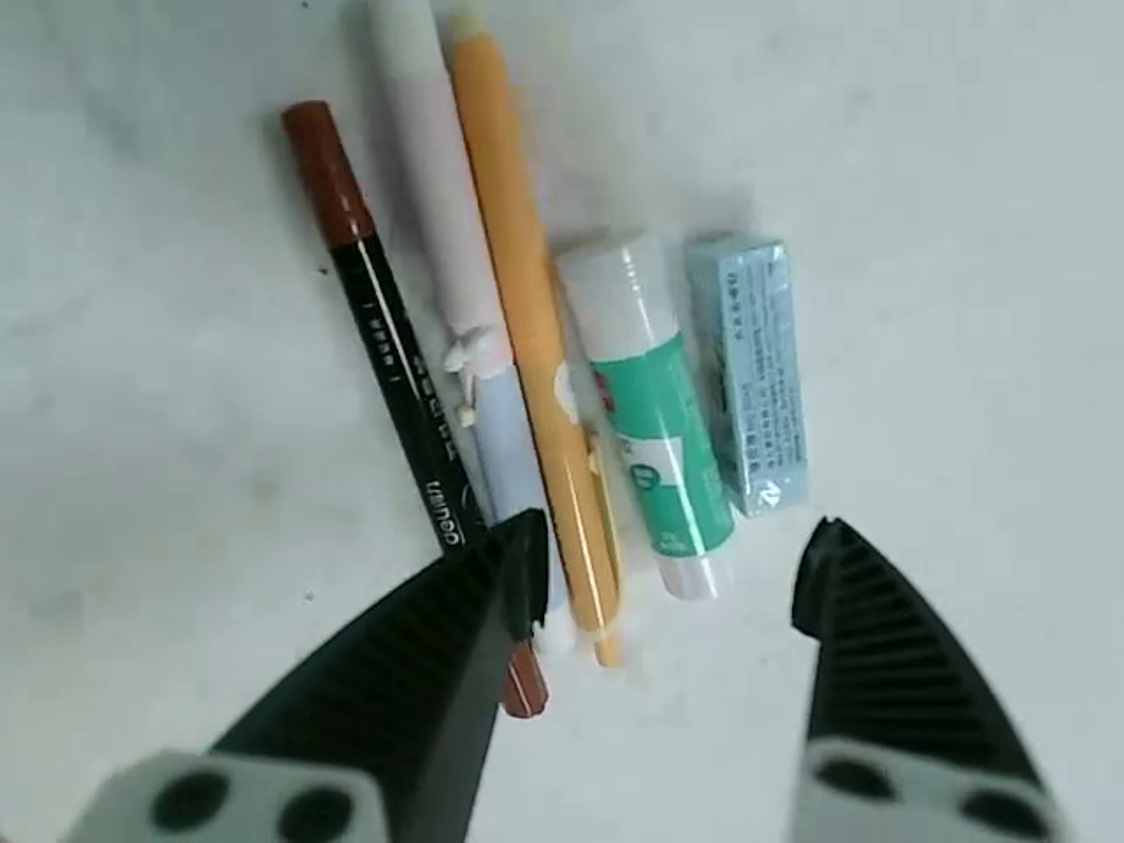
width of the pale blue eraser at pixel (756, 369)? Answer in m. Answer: 0.02 meters.
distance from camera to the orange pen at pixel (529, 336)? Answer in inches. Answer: 6 inches.
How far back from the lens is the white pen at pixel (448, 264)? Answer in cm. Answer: 16 centimeters.
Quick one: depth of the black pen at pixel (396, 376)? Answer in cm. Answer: 16 centimeters.
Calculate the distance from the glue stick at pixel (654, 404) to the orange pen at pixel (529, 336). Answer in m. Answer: 0.03 meters.
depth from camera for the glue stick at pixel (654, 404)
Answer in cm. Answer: 17 centimeters.
